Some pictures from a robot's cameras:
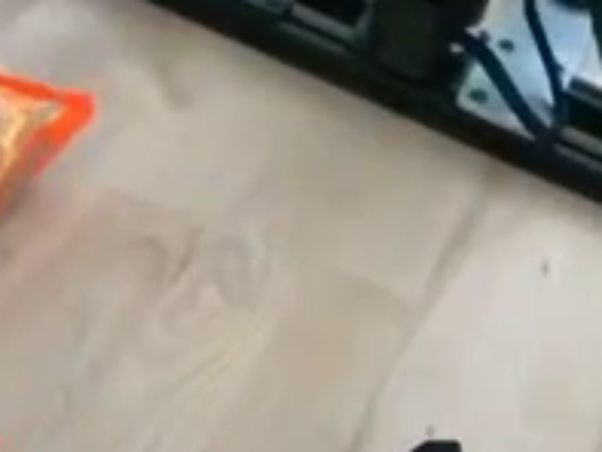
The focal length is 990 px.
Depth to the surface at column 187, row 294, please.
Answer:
About 42.2 cm from the camera.
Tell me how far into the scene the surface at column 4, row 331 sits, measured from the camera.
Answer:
The depth is 39.7 cm.
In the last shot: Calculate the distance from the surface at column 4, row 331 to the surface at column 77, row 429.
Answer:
The distance is about 5.1 cm.
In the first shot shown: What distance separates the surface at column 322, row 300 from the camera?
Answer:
Around 43.1 cm.
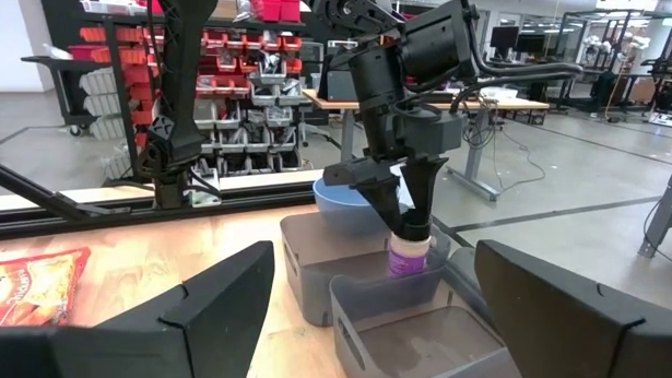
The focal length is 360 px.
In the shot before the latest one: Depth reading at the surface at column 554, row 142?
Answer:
About 50.7 cm from the camera.
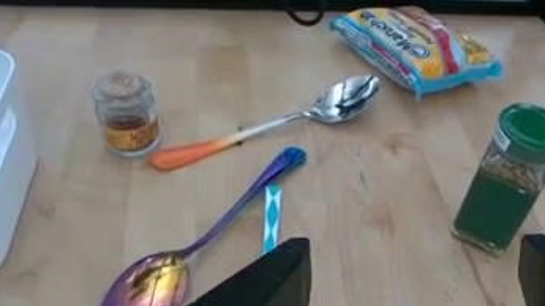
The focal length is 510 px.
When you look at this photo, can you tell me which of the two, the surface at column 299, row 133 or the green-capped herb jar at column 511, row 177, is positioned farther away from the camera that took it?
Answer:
That would be the surface at column 299, row 133.
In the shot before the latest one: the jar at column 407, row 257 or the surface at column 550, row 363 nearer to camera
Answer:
The surface at column 550, row 363, by the look of it.
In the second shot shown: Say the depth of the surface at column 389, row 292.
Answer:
Somewhere near 40.7 cm.
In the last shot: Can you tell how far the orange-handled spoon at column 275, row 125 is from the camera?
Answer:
About 43.7 cm from the camera.
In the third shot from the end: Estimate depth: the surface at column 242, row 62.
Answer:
Looks like 53.2 cm.
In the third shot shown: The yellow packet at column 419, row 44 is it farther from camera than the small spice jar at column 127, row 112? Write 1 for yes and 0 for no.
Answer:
1
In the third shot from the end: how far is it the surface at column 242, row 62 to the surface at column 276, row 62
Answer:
The distance is about 1.8 cm.
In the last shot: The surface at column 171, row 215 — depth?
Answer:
Roughly 37.6 cm.
